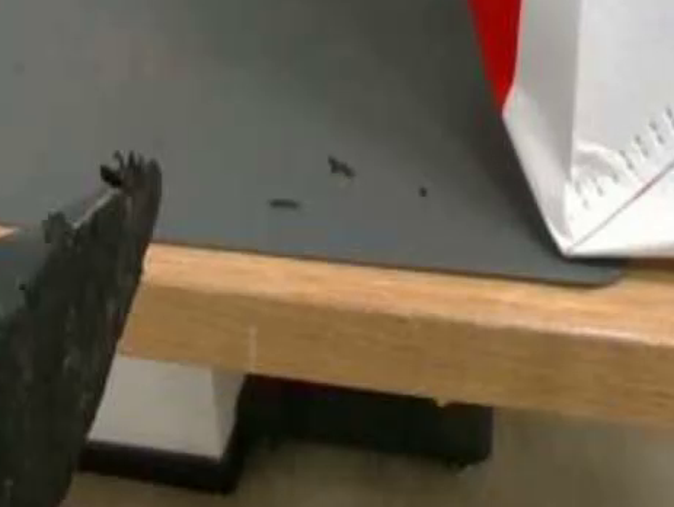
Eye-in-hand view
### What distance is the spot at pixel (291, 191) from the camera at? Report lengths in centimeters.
Maybe 28.0 cm.

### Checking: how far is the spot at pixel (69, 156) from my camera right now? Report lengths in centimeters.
Its depth is about 30.9 cm.

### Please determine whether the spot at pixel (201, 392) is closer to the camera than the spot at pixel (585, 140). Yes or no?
No

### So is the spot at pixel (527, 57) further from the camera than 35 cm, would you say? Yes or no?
No

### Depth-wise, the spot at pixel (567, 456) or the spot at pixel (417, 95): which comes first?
That's the spot at pixel (417, 95).

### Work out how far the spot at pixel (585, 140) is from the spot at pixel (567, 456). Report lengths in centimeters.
About 117.0 cm.

